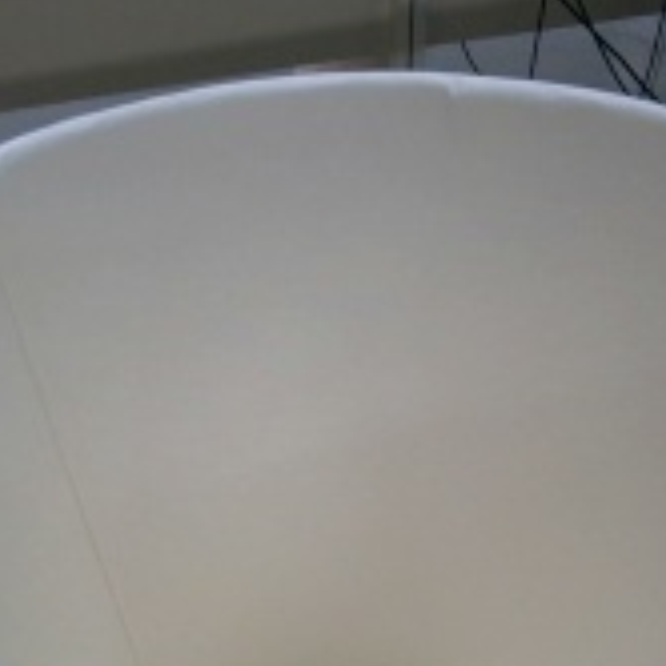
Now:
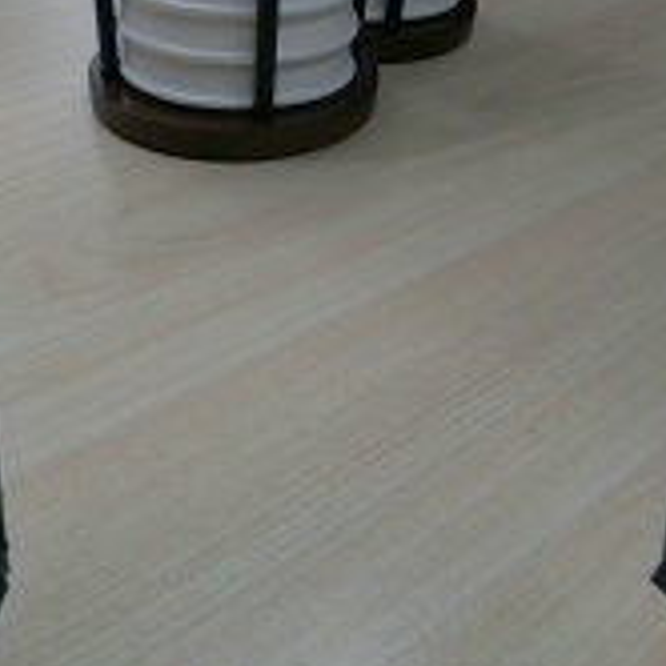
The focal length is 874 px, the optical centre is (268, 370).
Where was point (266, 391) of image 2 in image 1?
out of view
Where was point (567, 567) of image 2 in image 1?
out of view
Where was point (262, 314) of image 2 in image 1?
out of view
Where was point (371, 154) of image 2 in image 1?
out of view
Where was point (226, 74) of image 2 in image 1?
out of view
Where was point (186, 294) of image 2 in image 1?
out of view
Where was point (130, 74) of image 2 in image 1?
out of view
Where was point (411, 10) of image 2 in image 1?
out of view
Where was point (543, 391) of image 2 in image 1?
out of view
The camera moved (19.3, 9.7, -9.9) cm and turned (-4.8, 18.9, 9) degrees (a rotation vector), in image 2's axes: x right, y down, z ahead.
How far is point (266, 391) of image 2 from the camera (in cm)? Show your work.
In image 1: out of view, so can't triangulate
Depth by eye ≈ 20.7 cm
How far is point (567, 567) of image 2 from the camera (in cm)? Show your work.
In image 1: out of view, so can't triangulate
Depth by eye ≈ 17.1 cm
